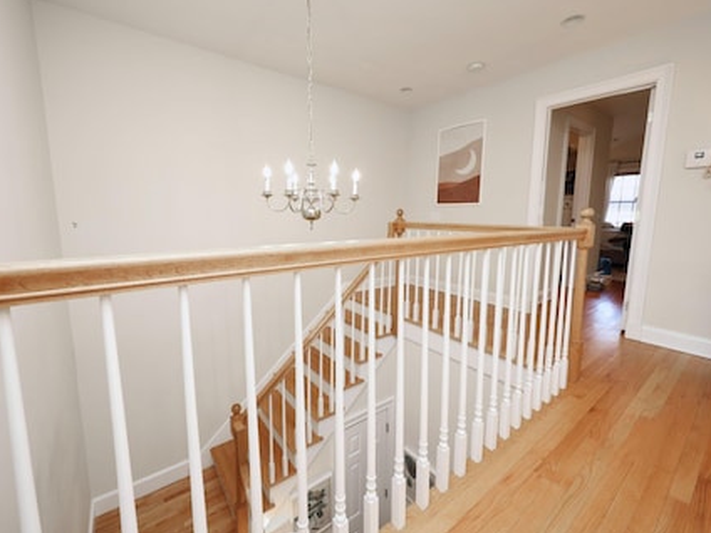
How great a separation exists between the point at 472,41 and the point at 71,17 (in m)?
2.74

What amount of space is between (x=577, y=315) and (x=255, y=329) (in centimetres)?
251

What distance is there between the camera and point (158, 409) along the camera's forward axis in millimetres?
2664

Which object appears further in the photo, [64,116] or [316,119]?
[316,119]

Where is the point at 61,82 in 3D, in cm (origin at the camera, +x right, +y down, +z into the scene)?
(-188, -118, 208)

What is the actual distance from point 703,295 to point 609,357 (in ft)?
2.54

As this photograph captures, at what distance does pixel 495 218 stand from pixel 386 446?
2.61m

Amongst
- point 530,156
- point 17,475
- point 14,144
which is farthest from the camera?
point 530,156

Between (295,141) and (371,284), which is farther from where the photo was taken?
(295,141)

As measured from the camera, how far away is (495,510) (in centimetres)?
118

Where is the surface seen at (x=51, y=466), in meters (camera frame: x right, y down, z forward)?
(-1.38, 0.91, 1.54)

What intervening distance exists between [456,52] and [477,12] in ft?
1.69

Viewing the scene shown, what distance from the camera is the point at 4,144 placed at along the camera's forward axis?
136 centimetres

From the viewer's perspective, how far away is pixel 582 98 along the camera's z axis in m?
2.64

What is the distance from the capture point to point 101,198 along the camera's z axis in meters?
2.27

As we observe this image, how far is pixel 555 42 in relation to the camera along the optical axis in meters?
2.44

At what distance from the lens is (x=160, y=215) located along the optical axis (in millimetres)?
2500

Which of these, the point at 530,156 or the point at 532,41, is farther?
the point at 530,156

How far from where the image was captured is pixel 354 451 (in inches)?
128

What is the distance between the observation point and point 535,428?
1.60 meters

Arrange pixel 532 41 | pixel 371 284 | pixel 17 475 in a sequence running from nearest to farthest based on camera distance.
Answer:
pixel 17 475 → pixel 371 284 → pixel 532 41

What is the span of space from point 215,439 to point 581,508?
284 centimetres

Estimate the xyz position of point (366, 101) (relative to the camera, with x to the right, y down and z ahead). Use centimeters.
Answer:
(13, -186, 360)
